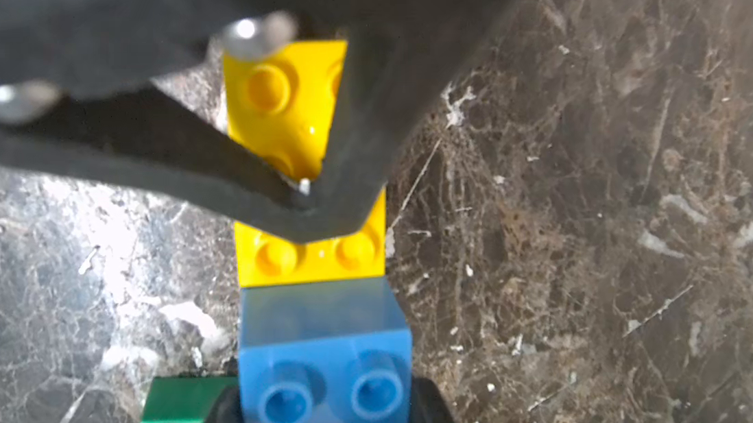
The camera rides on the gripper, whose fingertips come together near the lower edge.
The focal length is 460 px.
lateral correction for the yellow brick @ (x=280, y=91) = Left 0.009 meters
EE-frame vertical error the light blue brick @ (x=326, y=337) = Up 0.022 meters
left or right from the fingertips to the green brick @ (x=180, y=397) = Left
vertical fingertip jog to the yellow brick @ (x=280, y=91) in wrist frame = Up 0.057 meters
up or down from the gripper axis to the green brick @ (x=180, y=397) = Down
